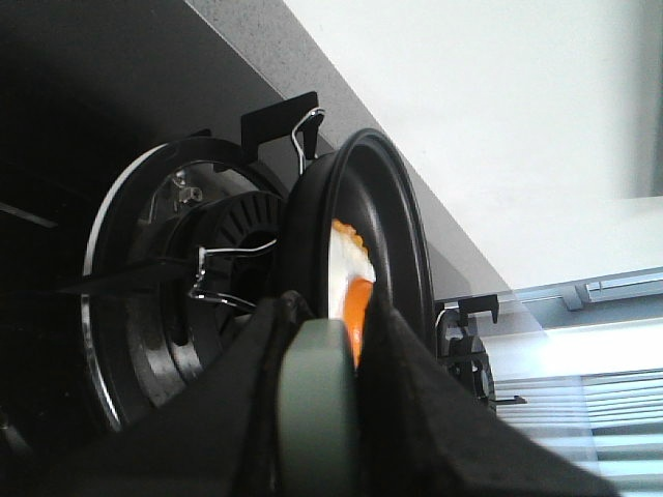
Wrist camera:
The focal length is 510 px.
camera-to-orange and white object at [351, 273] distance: 23.2 centimetres
